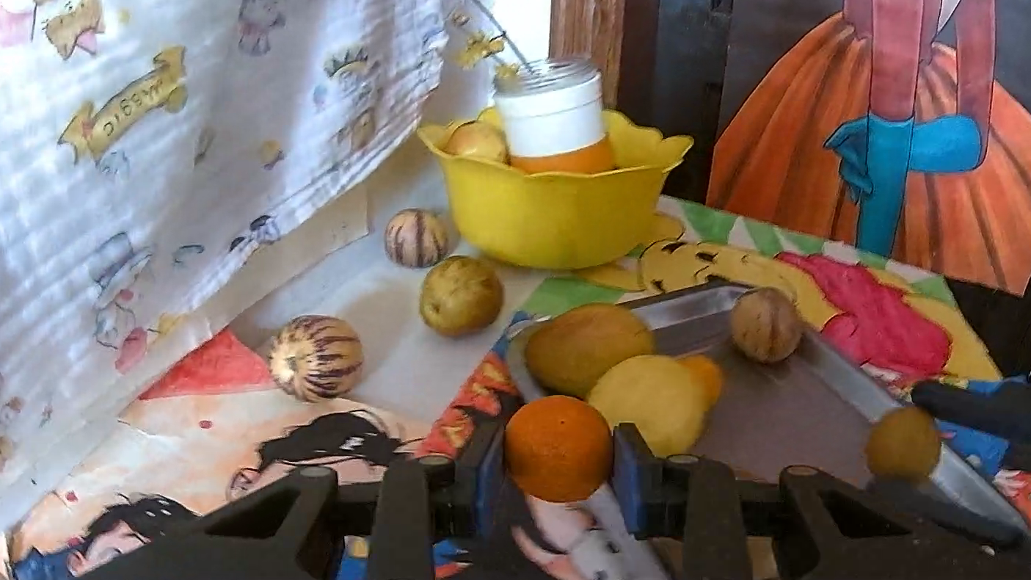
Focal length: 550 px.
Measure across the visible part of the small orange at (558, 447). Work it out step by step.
Actual span ≈ 3.2 cm
Edges: (558, 396), (558, 502)
Span in the image = 502 - 396 = 106 px
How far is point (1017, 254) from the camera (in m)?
0.646
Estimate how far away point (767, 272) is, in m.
0.462
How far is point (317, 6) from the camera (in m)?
0.277
